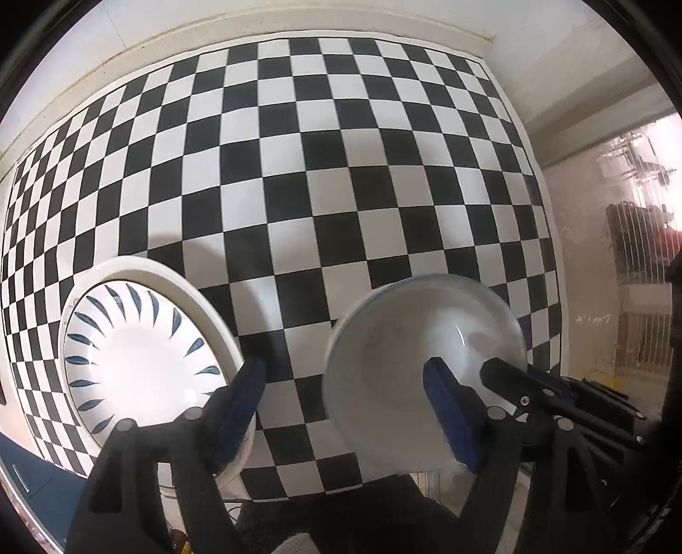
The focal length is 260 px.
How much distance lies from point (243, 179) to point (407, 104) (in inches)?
7.96

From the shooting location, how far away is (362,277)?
22.3 centimetres

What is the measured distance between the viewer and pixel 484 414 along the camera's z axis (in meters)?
0.068

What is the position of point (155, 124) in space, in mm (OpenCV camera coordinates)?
(-201, -179, 187)

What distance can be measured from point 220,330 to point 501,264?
0.282m

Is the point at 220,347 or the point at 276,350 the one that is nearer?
the point at 220,347

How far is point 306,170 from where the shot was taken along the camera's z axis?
21.6 cm

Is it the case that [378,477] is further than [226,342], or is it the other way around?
[378,477]

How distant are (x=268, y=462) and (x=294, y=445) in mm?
33

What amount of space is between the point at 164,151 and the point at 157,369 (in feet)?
0.684

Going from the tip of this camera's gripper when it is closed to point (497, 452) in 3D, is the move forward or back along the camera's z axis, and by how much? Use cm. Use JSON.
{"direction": "back", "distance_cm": 8.0}

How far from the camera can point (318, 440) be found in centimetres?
21.3

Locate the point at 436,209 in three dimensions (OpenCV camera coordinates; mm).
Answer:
(95, -80, 239)

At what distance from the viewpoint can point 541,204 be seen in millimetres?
273

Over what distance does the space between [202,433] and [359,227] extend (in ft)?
0.648

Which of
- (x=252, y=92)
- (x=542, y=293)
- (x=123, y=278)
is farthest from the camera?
(x=542, y=293)

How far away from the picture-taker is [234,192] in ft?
0.670

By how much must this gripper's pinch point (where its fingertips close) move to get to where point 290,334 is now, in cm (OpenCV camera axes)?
(-4.1, 0.2, 8.1)

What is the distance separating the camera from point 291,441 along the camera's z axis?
0.209 meters

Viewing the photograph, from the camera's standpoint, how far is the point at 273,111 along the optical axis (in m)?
0.211

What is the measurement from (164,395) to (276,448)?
4.42 inches

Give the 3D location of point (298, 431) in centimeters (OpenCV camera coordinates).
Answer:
(-3.8, 12.8, 21.0)

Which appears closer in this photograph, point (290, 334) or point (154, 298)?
point (154, 298)

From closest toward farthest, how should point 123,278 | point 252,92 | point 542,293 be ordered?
point 123,278
point 252,92
point 542,293

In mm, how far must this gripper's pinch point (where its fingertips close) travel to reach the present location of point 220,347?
91

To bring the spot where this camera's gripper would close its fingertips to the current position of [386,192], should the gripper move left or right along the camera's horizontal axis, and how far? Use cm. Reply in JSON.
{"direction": "right", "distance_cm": 4.3}

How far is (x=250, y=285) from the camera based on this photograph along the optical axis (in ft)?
0.676
